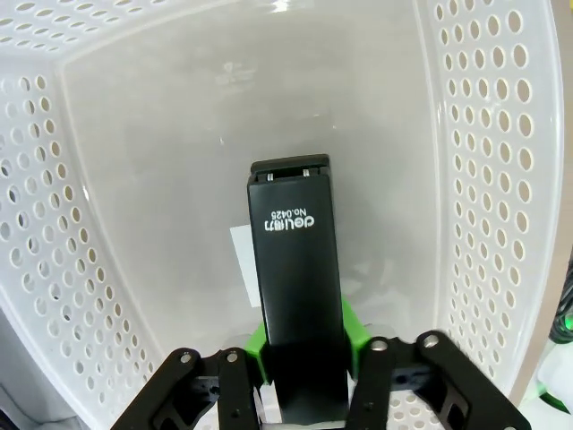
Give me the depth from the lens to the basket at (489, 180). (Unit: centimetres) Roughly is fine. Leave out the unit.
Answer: 12
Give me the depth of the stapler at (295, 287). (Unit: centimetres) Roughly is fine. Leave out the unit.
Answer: 10
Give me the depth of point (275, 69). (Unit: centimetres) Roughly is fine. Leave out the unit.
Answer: 13
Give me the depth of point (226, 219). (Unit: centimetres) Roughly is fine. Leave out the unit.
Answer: 16
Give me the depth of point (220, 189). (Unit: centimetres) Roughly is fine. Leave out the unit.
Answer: 15
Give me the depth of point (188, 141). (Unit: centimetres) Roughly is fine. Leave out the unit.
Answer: 14
